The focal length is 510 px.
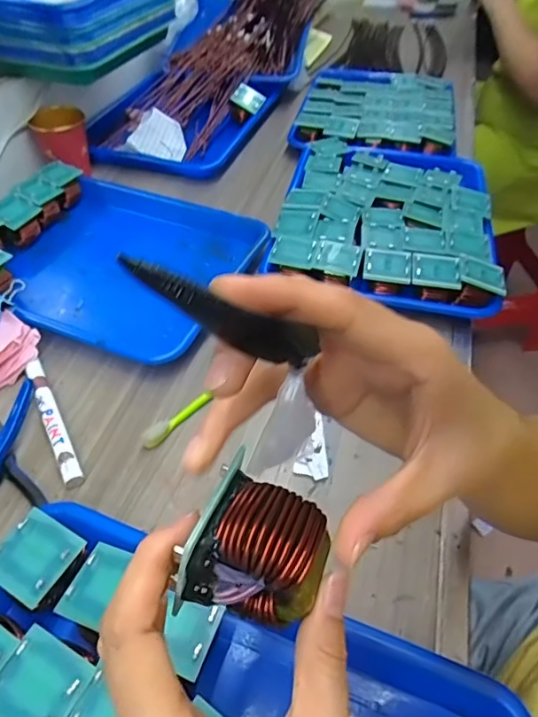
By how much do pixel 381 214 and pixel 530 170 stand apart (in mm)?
738

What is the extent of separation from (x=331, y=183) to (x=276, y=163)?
20.1 centimetres

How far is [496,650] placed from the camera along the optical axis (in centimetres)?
43.0

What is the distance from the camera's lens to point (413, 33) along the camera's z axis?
1448 millimetres

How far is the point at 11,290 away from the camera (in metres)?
0.505

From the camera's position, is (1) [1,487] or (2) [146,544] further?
(1) [1,487]

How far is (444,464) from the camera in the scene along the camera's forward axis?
0.173 m

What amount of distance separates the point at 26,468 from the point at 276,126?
718 millimetres

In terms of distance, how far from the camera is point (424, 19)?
1.510 meters

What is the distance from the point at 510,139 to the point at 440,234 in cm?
75.0

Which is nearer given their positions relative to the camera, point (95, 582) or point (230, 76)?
point (95, 582)

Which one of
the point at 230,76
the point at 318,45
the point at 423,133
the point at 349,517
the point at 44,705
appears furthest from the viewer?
the point at 318,45

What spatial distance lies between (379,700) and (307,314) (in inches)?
10.61

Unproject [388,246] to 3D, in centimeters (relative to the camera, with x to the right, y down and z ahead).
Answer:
(12.6, -11.8, 53.4)

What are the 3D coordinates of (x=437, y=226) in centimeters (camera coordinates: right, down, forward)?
(18.9, -14.9, 56.9)

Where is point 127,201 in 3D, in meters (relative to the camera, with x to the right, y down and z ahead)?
(-0.188, -0.209, 0.665)

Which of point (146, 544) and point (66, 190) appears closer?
point (146, 544)

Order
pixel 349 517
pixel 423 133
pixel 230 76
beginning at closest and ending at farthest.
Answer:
pixel 349 517
pixel 423 133
pixel 230 76

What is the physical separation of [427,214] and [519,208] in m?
0.748

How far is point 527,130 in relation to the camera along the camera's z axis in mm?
1079

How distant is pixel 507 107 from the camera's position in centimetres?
112.0

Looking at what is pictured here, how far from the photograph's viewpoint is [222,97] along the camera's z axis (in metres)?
0.845

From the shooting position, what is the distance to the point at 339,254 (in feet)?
1.724
